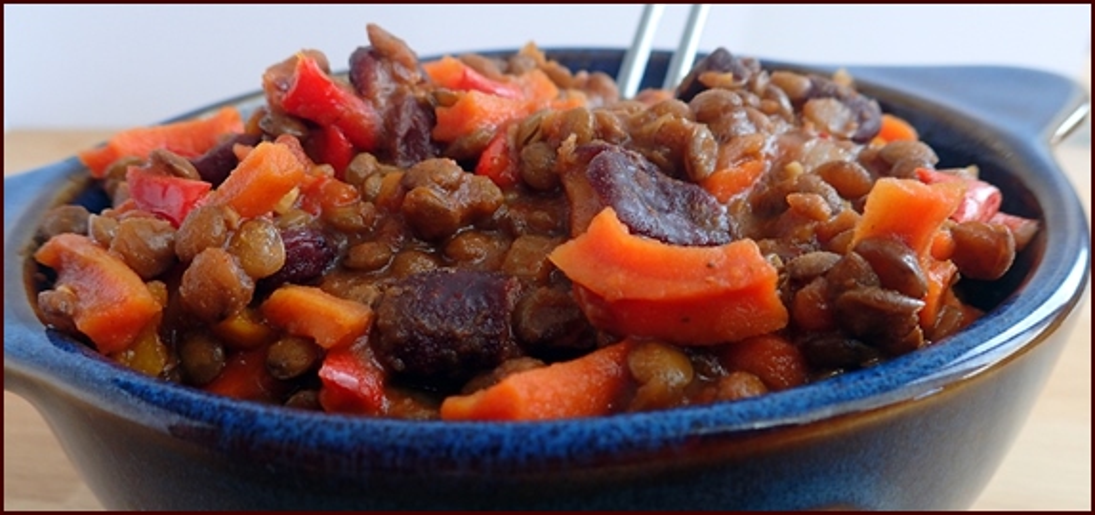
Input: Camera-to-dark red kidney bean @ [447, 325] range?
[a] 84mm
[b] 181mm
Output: [b]
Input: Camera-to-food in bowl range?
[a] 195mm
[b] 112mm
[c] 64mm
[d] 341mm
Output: [a]
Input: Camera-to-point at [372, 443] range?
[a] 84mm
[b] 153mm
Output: [b]
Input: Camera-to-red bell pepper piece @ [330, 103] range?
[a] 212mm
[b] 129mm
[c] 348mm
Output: [a]
